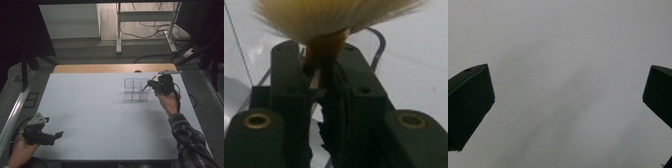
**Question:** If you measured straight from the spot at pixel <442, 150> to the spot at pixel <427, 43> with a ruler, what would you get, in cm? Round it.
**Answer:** 20

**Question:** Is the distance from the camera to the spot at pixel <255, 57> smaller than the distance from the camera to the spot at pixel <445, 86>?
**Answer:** yes

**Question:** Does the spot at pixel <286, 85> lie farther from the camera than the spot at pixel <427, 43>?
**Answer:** no

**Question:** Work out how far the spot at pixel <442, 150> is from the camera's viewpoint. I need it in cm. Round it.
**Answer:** 7

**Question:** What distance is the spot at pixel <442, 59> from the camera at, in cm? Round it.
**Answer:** 25

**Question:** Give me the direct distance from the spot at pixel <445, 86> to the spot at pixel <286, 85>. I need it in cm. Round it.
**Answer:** 18

